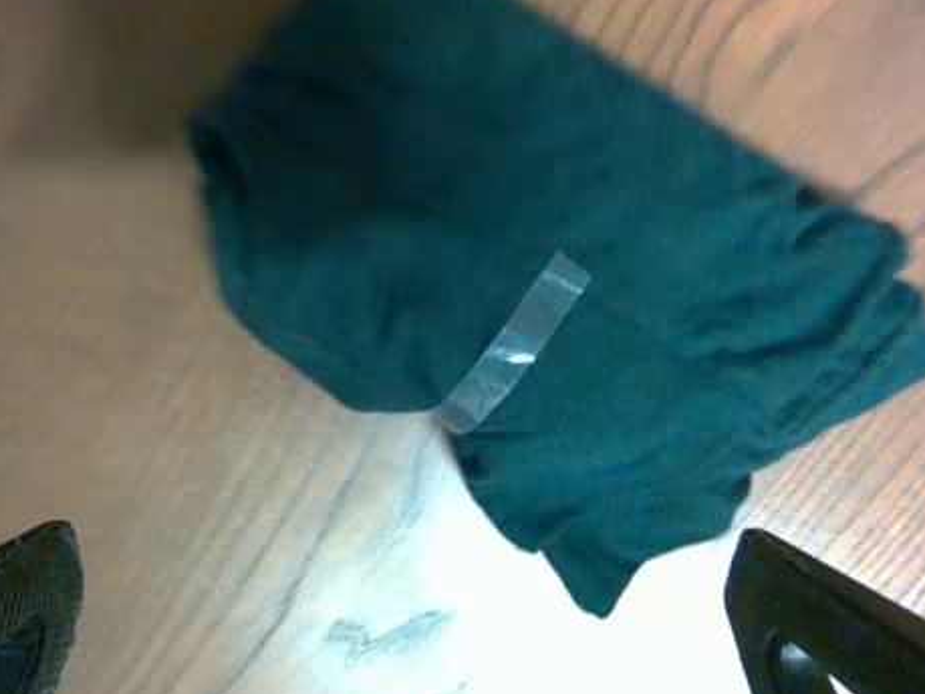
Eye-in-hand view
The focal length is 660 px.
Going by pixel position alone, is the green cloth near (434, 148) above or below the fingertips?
above
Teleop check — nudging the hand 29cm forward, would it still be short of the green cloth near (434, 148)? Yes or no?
no
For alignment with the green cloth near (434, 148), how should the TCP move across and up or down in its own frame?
0.8cm to the right, then 4.3cm up
